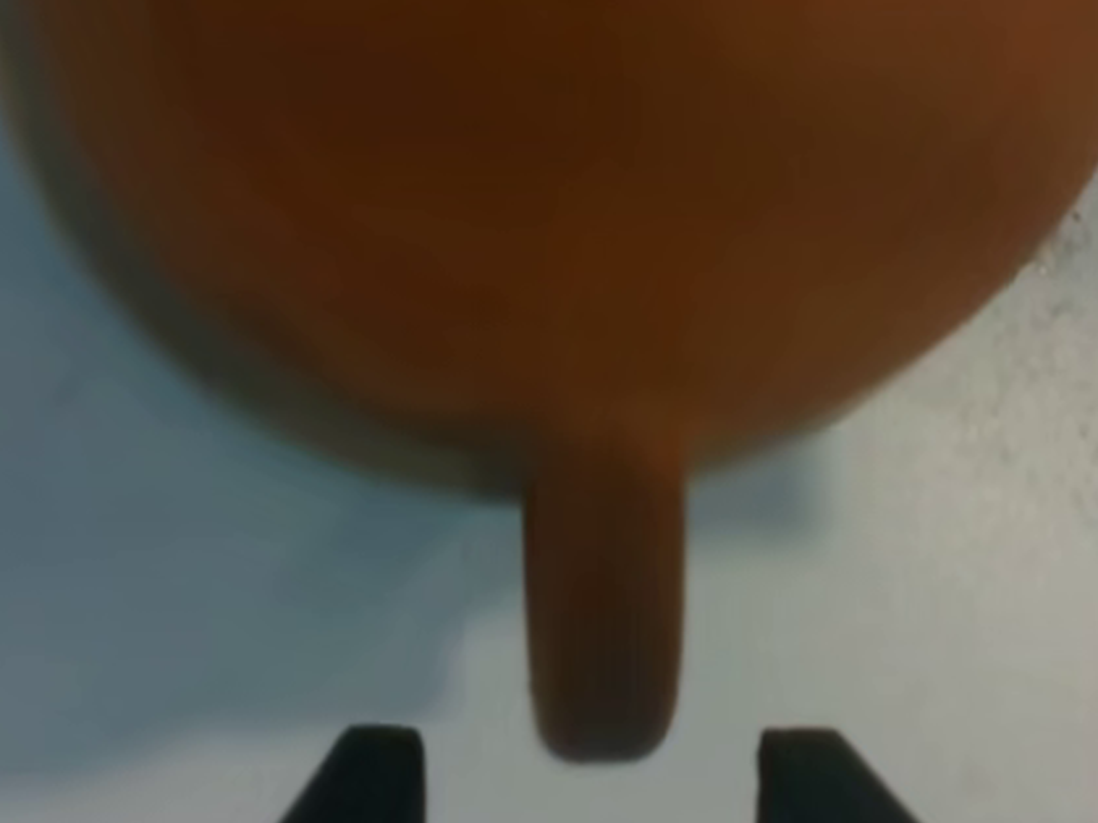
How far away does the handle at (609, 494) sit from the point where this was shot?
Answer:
113 millimetres.
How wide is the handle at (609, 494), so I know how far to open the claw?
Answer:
11 millimetres.
